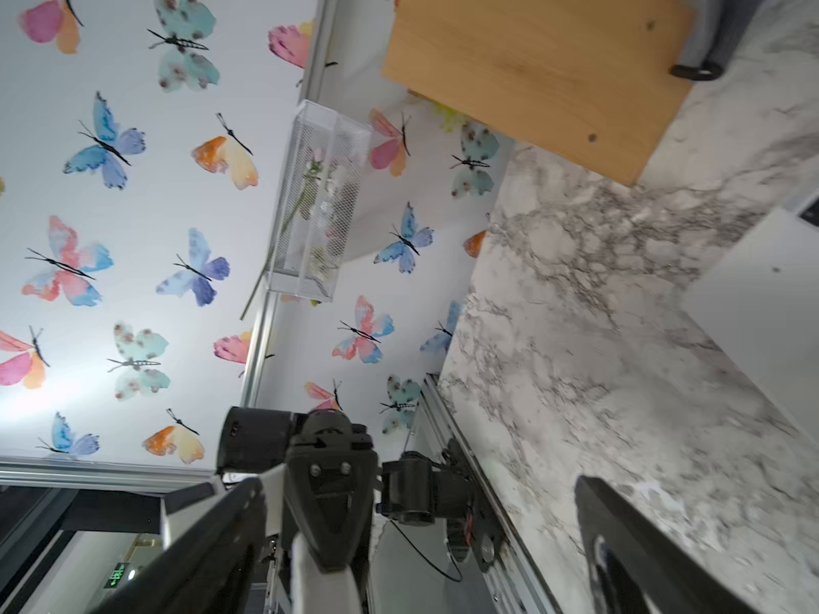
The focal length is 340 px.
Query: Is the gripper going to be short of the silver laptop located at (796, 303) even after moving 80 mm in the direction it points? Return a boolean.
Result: True
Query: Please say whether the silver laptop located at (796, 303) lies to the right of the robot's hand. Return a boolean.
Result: True
